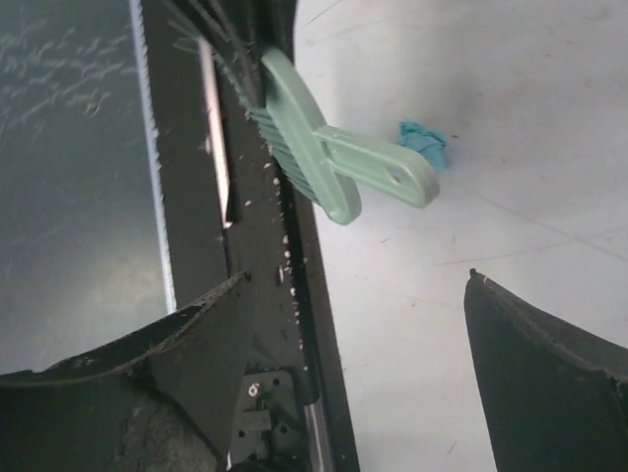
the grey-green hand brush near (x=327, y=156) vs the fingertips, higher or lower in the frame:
higher
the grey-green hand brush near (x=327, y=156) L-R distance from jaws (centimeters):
left 1.6
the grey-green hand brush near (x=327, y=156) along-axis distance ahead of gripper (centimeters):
8.0
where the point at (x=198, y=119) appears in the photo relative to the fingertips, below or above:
above
